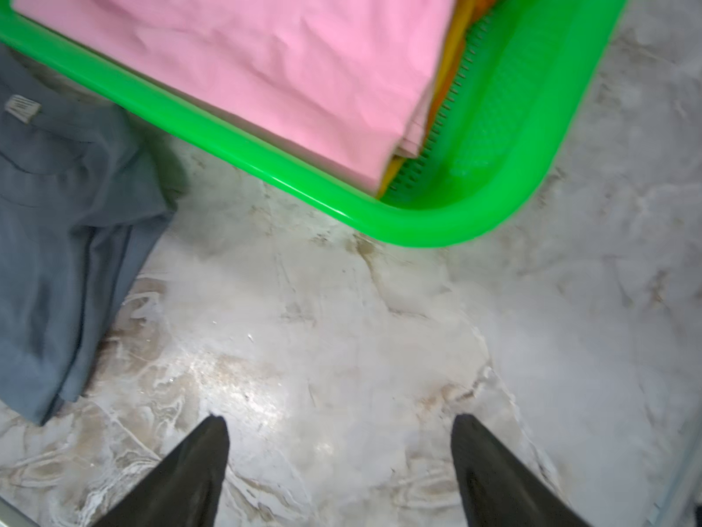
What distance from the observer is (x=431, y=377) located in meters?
0.24

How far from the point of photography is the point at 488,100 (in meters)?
0.22

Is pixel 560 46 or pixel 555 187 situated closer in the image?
pixel 560 46

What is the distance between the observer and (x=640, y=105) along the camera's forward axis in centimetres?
23.9

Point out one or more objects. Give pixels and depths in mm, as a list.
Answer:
- folded grey-blue t-shirt [18, 206]: 236 mm
- basket [428, 228]: 148 mm
- pink t-shirt [267, 68]: 178 mm

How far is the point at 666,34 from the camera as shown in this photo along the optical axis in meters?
0.24

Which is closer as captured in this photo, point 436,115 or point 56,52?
point 56,52

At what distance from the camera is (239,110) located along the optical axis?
0.16 metres

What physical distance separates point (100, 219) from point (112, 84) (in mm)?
103

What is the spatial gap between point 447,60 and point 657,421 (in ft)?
0.95

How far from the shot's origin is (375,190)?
169 millimetres

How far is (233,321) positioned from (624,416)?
1.022 feet

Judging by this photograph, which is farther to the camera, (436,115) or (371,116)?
(436,115)

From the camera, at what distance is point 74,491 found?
0.800 ft

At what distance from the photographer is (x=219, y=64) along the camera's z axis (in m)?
0.17

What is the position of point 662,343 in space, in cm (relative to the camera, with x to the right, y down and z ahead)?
(23.5, 5.7, 23.1)

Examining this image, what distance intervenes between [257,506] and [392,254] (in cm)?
22.0

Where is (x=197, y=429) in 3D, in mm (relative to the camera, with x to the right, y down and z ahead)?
(-44, 44, 83)
